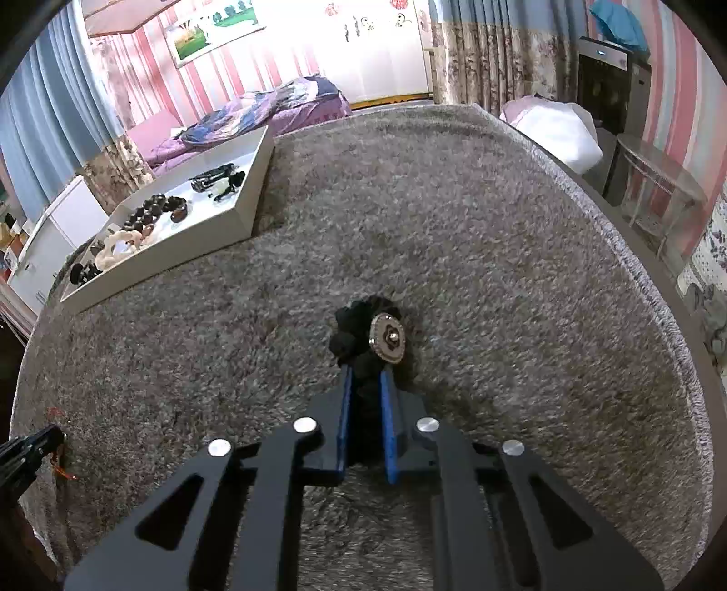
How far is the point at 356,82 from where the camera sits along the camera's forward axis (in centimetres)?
262.3

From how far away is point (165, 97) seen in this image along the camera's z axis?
7.932 feet

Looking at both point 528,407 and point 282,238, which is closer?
point 528,407

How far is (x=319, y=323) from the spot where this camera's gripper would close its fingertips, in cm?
4.3

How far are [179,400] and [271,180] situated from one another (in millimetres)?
244

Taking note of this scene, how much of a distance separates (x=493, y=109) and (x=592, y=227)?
1552mm

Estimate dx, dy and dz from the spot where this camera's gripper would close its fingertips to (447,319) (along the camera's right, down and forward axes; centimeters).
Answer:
(4.2, -2.5, 1.3)

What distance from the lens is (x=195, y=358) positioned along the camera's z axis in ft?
0.511

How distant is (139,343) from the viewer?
0.175m

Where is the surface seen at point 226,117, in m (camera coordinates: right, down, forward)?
(-1.148, -1.504, 1.771)

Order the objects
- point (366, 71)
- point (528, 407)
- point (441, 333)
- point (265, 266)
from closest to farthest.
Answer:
point (528, 407)
point (441, 333)
point (265, 266)
point (366, 71)

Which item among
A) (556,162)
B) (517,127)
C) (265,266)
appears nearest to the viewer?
(265,266)

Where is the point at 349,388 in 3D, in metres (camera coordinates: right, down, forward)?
(-0.006, 0.033, 0.100)

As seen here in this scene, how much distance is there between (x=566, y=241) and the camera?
0.519 ft

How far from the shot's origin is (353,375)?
0.111 meters

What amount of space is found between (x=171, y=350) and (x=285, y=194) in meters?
0.178

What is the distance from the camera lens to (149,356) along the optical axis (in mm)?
165

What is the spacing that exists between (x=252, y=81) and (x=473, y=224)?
4.117 metres

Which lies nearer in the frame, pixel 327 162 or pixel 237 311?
pixel 237 311

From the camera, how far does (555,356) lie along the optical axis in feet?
0.381

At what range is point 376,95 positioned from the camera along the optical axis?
109.73 inches

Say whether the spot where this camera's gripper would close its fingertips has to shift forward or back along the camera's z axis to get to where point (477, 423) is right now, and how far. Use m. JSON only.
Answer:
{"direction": "back", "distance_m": 0.022}

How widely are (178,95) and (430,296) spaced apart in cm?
451.5

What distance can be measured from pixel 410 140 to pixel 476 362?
0.266 m

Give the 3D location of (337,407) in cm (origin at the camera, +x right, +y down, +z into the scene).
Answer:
(-0.9, 3.7, 8.9)

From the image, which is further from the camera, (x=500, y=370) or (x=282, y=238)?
(x=282, y=238)

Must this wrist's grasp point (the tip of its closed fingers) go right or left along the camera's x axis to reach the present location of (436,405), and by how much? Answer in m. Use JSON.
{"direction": "right", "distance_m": 0.031}
